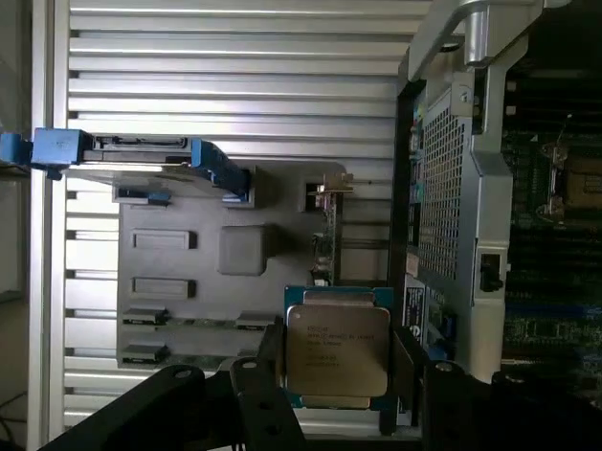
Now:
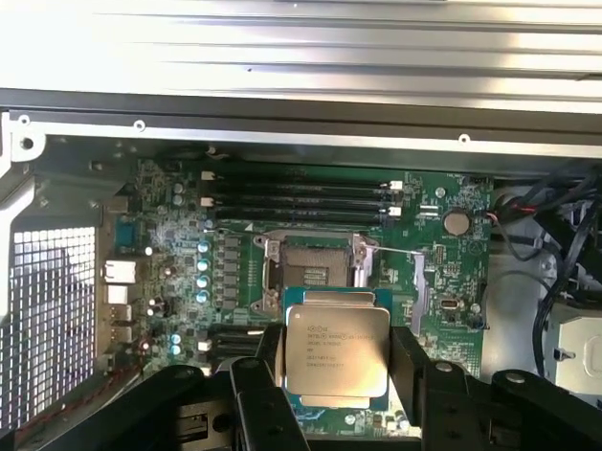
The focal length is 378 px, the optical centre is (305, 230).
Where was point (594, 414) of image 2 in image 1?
on the gripper
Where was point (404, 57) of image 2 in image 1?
out of view
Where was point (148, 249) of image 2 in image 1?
hidden
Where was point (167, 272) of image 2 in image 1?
hidden
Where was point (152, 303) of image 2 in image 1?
hidden
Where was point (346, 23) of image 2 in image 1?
out of view
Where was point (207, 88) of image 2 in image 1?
hidden
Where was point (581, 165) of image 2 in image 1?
out of view
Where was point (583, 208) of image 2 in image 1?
out of view
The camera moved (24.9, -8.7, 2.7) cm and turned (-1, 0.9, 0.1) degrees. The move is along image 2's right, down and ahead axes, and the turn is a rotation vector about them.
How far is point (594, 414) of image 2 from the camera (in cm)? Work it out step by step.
In image 1: it moves with the camera, so can't triangulate
Depth ≈ 8.4 cm
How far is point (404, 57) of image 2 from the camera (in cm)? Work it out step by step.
In image 1: out of view, so can't triangulate
Depth ≈ 32.0 cm
